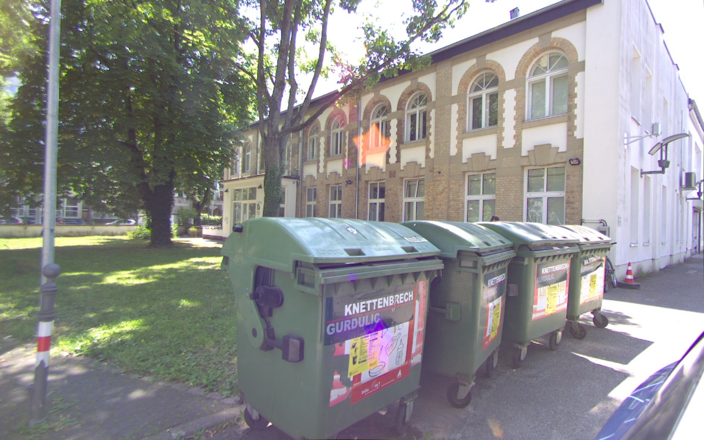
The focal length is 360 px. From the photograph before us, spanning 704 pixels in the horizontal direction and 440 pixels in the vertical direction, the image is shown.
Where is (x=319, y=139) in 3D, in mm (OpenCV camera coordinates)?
(-1507, -3931, 19489)

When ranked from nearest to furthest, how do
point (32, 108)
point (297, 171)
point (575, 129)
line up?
1. point (575, 129)
2. point (32, 108)
3. point (297, 171)

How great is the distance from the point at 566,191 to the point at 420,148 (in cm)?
554

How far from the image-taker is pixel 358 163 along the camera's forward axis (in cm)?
1703

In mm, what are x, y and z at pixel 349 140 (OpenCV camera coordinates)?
(103, -3459, 17486)

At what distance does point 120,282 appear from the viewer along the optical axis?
706cm

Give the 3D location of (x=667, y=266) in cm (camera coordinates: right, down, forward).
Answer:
(1307, 197, 1485)

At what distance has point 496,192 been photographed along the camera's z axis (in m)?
12.3

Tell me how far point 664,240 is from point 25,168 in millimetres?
23138

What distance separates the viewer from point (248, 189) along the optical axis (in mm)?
24635

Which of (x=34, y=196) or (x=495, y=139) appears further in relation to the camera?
(x=34, y=196)

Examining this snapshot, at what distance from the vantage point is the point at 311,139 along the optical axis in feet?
68.2

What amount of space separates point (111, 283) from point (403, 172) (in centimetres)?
1109

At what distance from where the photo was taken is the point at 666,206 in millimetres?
15272

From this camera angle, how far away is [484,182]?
12.8 m

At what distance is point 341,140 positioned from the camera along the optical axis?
739 inches

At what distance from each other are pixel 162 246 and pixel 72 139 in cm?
613

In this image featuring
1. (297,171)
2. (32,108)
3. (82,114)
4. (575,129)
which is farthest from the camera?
(297,171)

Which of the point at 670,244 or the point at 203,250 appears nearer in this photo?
the point at 203,250

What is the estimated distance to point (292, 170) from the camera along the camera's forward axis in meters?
21.1

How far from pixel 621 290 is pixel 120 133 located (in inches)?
717

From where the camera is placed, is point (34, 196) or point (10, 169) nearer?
point (10, 169)

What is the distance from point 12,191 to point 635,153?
64.6 feet
